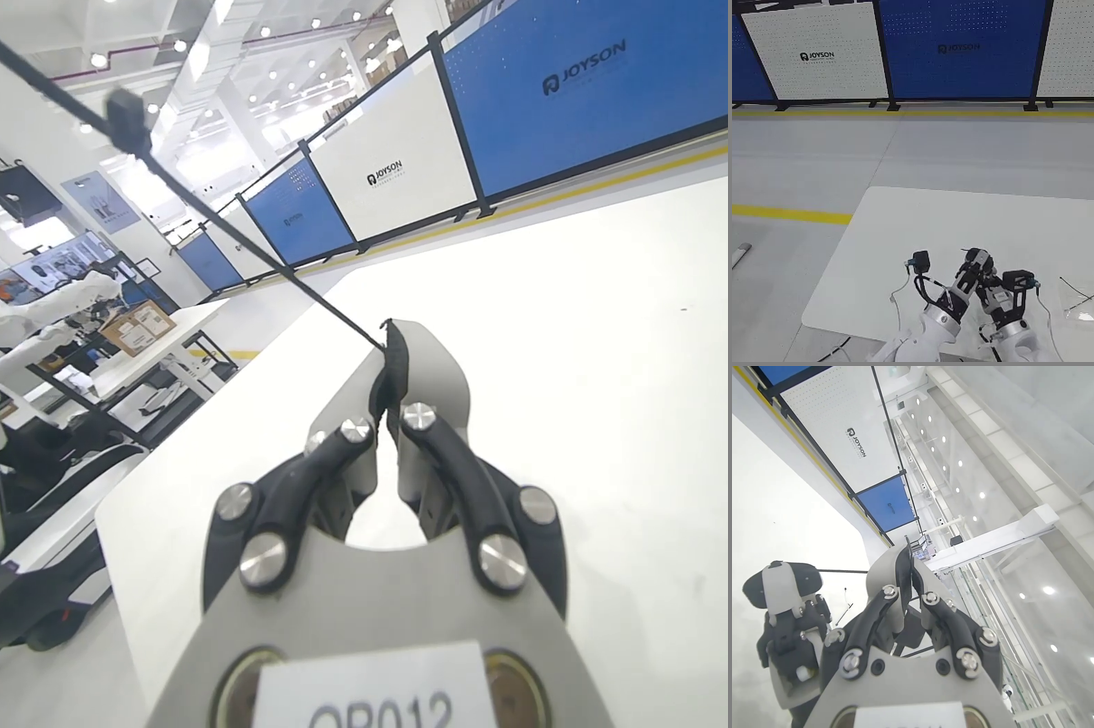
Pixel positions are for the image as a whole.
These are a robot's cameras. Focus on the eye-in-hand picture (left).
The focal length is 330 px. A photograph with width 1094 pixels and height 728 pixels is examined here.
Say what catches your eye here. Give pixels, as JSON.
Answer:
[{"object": "thin black plastic zip tie", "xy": [129, 120]}]

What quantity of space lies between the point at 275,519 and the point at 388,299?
435mm

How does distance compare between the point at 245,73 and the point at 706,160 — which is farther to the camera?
the point at 245,73

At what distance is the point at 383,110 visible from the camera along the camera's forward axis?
7.031 ft

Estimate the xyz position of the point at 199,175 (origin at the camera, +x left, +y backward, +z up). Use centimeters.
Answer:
(285.3, -564.6, 336.1)

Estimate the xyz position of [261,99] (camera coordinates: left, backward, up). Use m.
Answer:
(1.650, -5.116, 4.415)

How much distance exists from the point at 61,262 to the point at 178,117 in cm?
308.4

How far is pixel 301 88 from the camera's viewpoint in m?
5.172

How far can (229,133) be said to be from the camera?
5461 millimetres

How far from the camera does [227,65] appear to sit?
15.271ft

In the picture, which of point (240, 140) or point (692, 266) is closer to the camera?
point (692, 266)

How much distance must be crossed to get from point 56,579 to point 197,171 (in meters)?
6.281

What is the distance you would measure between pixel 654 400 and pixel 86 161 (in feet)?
18.268

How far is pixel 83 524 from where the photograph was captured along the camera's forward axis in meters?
1.341

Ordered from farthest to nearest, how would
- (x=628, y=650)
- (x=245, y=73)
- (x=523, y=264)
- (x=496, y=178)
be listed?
(x=245, y=73)
(x=496, y=178)
(x=523, y=264)
(x=628, y=650)

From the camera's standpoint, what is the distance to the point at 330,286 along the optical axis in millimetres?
2887

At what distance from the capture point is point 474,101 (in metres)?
1.819

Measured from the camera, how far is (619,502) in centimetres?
14.8
